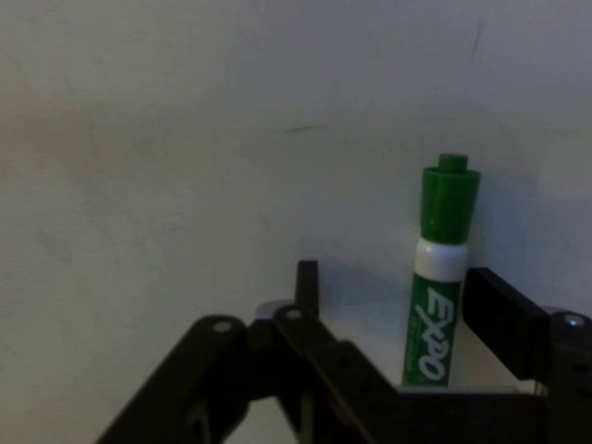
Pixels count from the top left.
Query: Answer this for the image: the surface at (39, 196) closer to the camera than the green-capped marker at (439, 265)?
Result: No
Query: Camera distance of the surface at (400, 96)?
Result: 15.0 cm
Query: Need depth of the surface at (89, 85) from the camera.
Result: 15.8 cm
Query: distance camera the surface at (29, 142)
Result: 16.5 cm
